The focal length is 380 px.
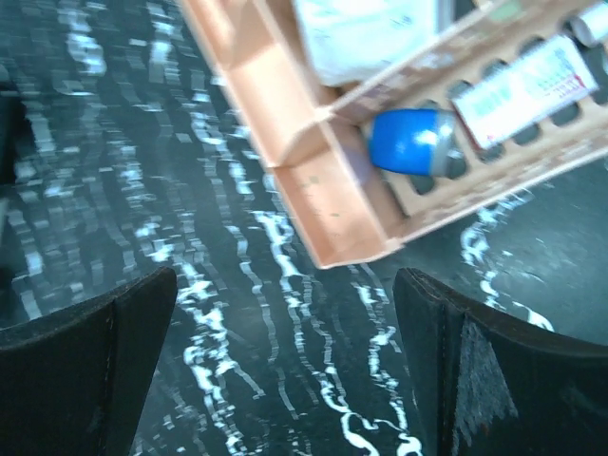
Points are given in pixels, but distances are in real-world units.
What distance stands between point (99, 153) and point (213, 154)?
0.135 m

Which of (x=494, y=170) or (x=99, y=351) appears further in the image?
(x=494, y=170)

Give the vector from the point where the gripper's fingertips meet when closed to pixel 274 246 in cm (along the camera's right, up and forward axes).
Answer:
(-1.9, 0.4, 17.7)

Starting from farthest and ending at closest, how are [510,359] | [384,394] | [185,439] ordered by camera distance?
1. [185,439]
2. [384,394]
3. [510,359]

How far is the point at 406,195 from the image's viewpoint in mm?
275

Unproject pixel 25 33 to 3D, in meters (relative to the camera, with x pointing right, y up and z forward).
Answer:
(-0.285, 0.202, 0.378)

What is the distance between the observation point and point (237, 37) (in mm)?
242

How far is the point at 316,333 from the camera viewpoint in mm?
329

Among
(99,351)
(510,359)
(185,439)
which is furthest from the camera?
(185,439)

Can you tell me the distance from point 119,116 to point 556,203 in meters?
0.376

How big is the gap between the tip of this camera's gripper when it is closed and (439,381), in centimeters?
7.0

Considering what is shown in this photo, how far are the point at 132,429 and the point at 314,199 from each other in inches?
8.56

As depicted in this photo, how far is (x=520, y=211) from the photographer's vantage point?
0.842 feet

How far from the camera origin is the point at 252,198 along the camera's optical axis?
325 mm

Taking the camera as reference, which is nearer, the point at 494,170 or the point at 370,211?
the point at 370,211

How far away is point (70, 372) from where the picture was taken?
0.261ft

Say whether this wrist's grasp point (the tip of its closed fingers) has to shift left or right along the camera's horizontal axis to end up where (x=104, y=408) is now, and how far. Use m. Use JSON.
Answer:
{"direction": "left", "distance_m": 0.043}

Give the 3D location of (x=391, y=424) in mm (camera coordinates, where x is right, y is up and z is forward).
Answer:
(75, -166, 321)

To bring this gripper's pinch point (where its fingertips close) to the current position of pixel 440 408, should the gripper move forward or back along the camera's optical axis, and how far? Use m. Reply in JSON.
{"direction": "back", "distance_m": 0.048}

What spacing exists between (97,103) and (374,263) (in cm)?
30.8

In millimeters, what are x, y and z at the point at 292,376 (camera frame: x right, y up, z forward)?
(-12, -135, 346)

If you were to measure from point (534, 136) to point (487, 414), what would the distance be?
21.6 centimetres

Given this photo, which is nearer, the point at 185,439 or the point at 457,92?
the point at 457,92

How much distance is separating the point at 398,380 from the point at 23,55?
487mm

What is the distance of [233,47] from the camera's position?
0.251 metres

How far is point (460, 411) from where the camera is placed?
8.9cm

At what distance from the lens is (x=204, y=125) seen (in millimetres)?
328
